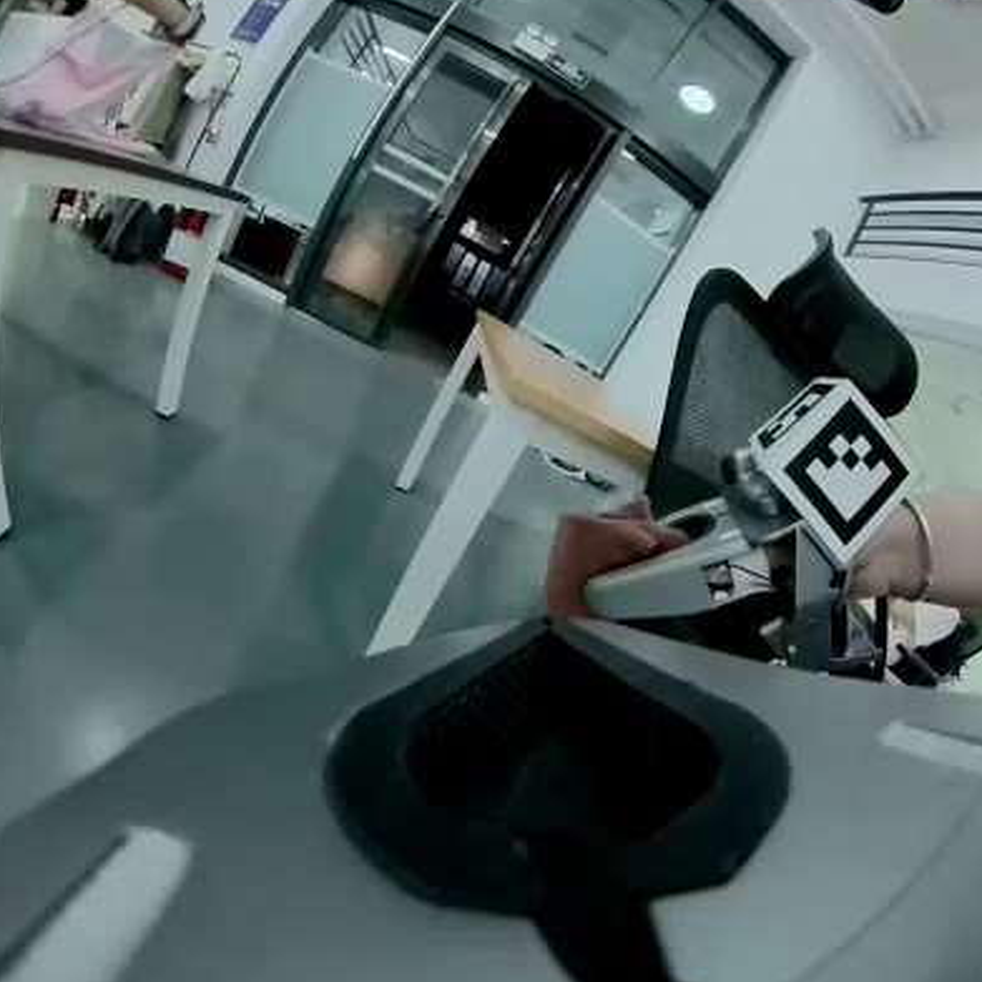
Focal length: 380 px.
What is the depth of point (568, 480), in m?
2.56
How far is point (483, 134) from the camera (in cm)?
231.5
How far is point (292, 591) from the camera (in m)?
0.78
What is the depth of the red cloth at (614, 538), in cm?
23.8
